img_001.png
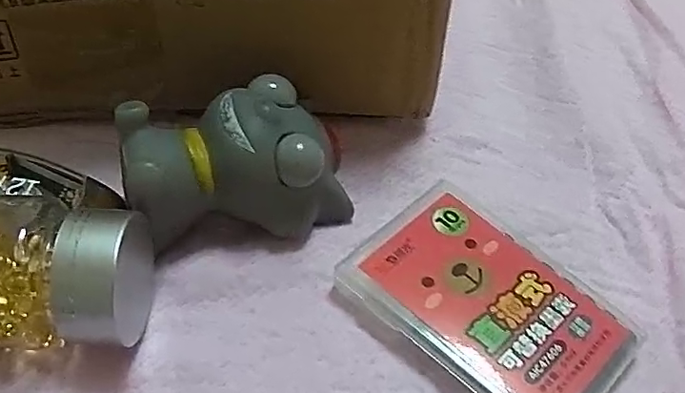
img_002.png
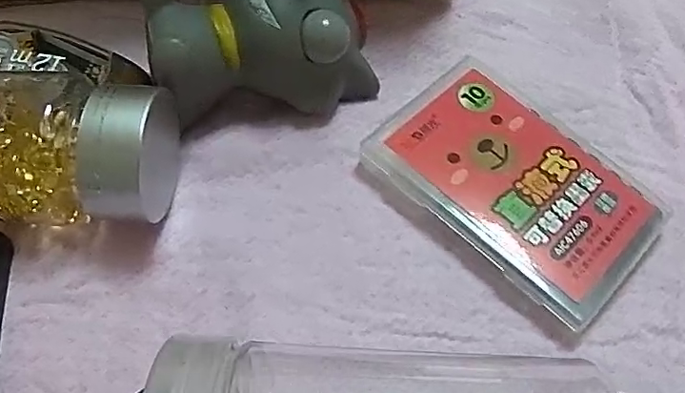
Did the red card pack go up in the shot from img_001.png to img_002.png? Yes.
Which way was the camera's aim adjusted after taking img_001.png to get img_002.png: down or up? Down.
